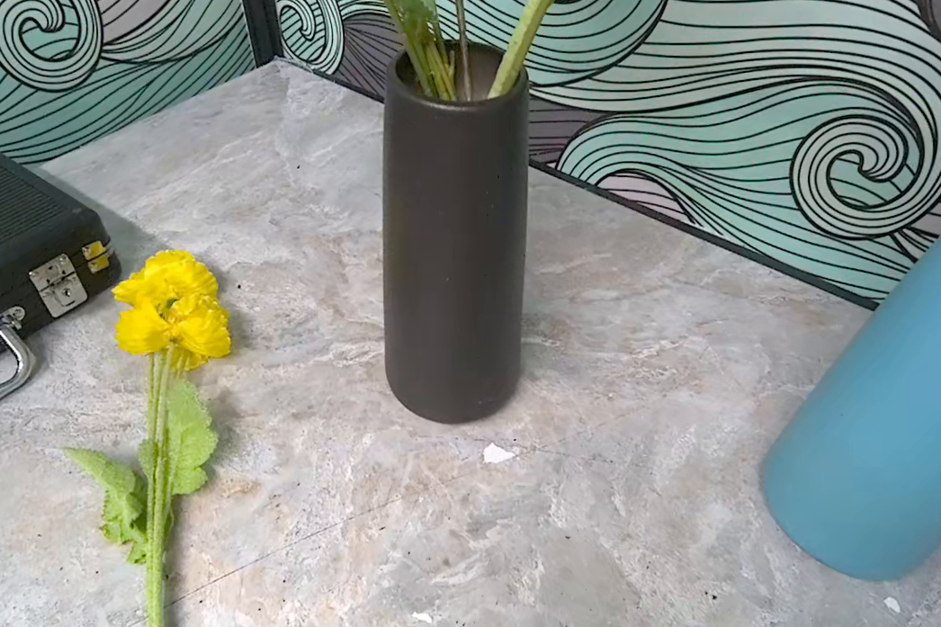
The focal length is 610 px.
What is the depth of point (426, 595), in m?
0.353
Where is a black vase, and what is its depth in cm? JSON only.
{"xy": [452, 147], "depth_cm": 29.7}
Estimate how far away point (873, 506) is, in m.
0.330
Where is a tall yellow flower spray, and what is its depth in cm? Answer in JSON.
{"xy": [171, 326], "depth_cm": 42.8}
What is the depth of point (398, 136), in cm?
30.6
